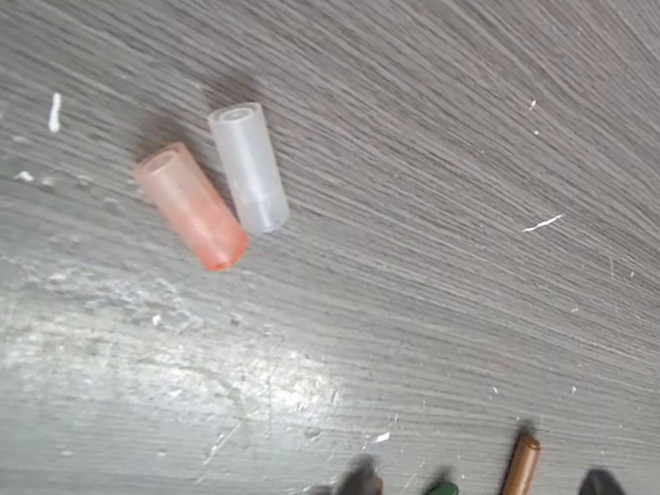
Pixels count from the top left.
The depth of pixel [561, 249] is 26 centimeters.
Relative to the camera, pixel [417, 303] is deeper than pixel [148, 321] by 4 centimeters.
The range from the camera to pixel [279, 294] is 22 centimeters.
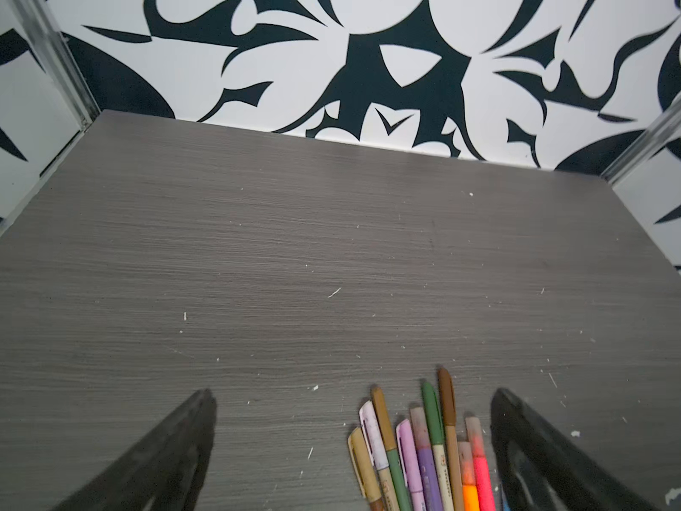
The depth of pixel [96, 168] is 46 centimeters.
Relative to the camera, pixel [294, 99] is deeper than pixel [448, 379] by 22 centimeters.
The range from the camera to pixel [341, 141] is 64 centimeters.
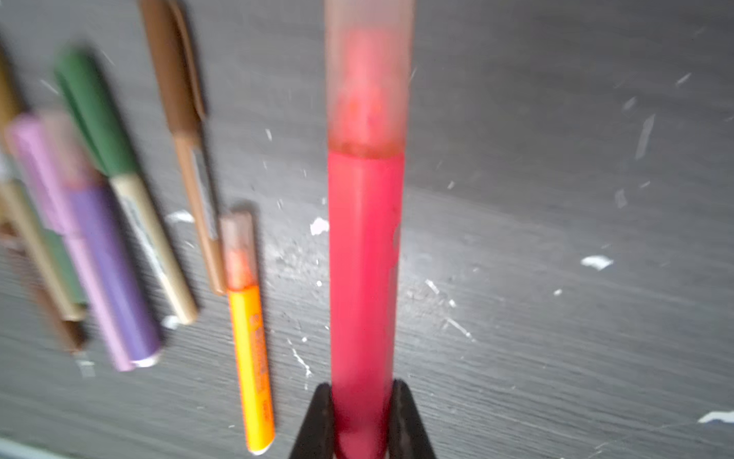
The depth of pixel [538, 374] is 19 centimeters.
The range from the camera to pixel [581, 203] is 16 centimeters.
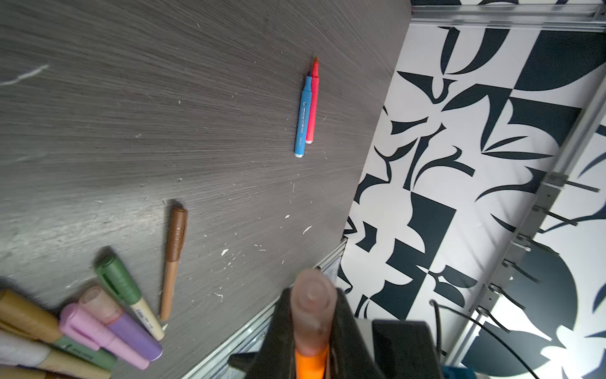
The depth of pixel [92, 234] is 17 centimeters.
The range from the camera to pixel [535, 218] is 52 centimeters.
